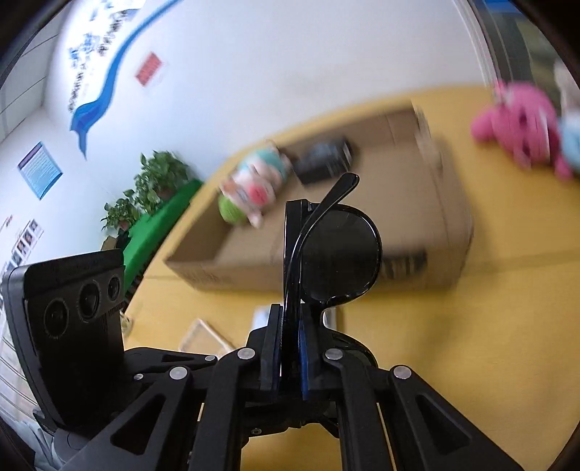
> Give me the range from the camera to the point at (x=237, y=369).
64 mm.
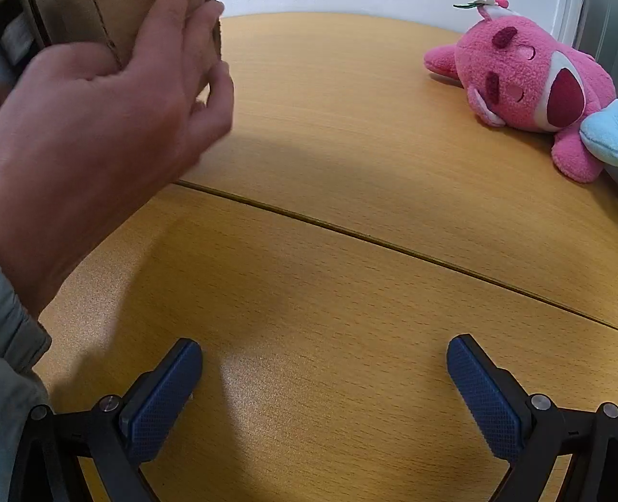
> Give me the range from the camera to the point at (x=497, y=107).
212 mm.
